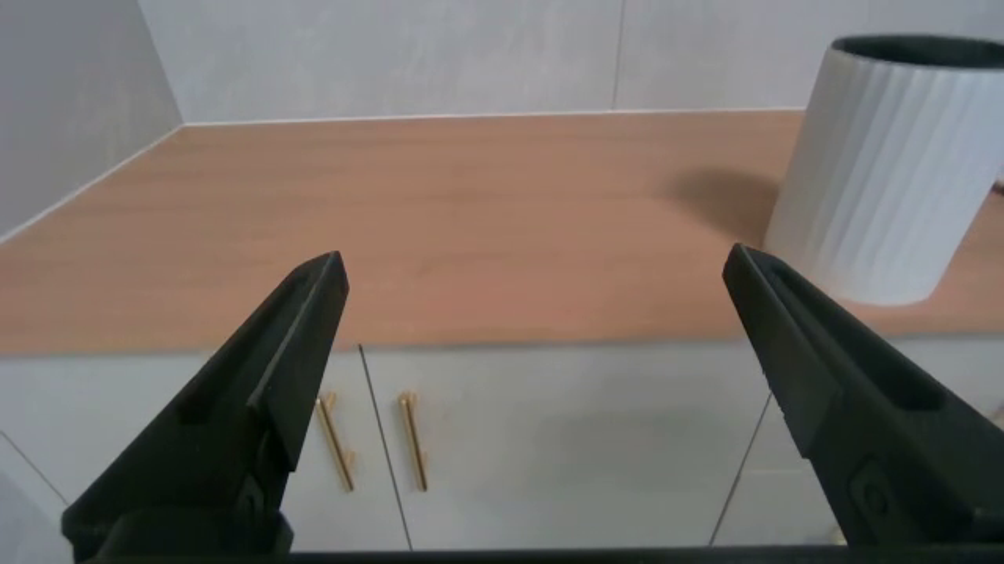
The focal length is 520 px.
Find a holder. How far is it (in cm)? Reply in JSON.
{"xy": [894, 165], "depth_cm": 38.4}
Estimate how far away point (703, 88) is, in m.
0.910
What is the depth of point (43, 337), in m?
0.444
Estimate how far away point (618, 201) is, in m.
0.629
